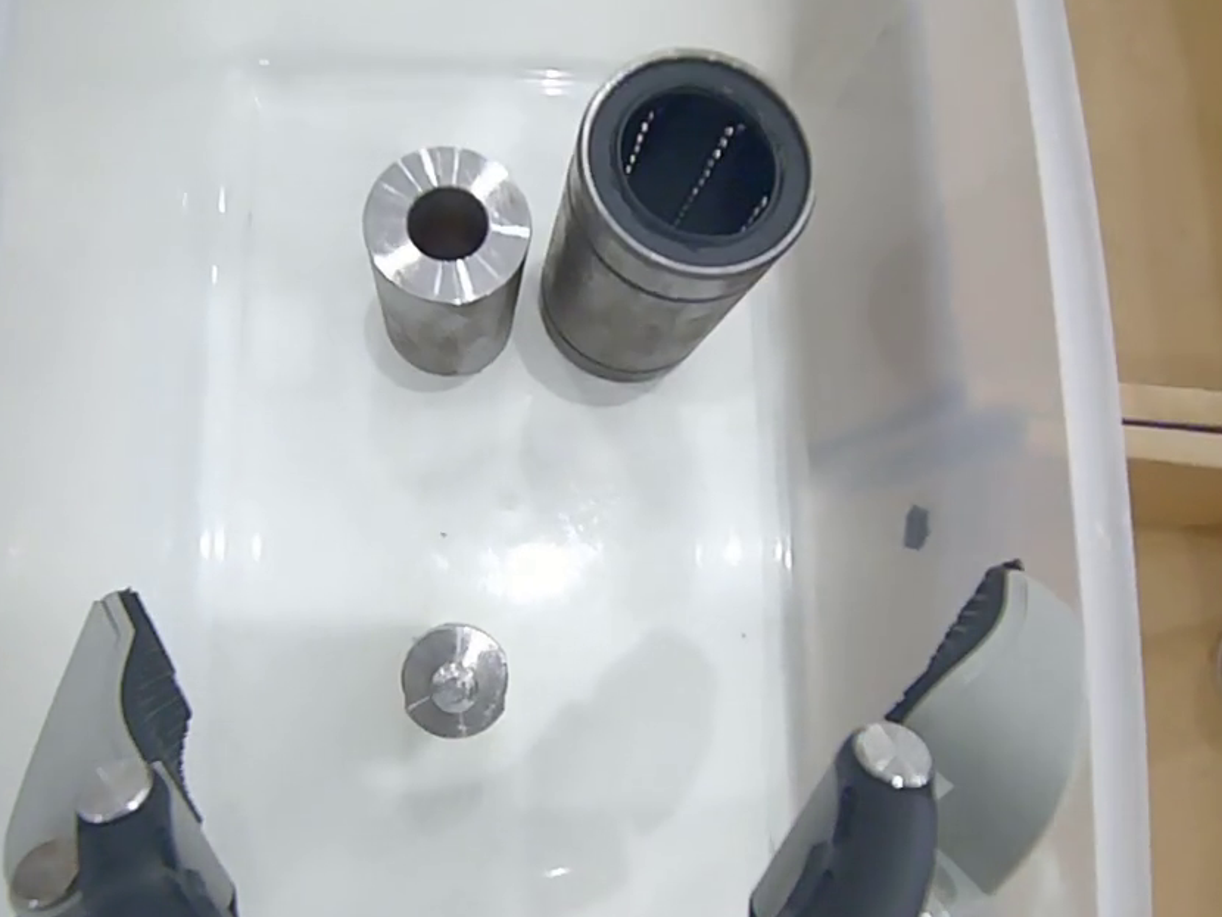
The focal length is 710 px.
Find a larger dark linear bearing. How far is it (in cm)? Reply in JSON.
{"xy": [694, 172], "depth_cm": 16.4}
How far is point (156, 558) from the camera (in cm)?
19.0
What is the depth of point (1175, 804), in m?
0.214
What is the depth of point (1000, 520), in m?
0.135
